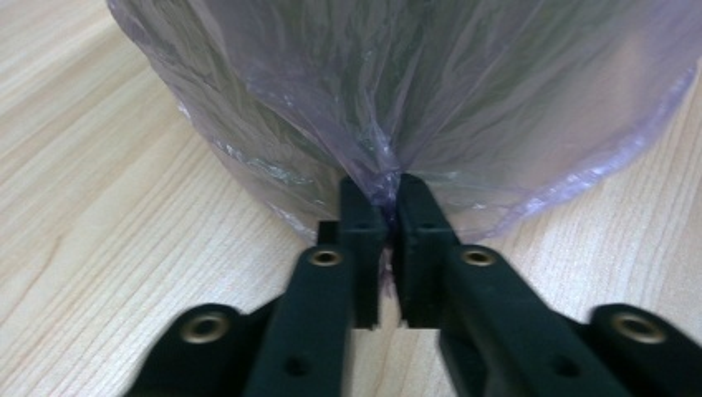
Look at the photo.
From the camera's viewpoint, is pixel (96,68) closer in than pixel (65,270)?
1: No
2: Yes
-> 1
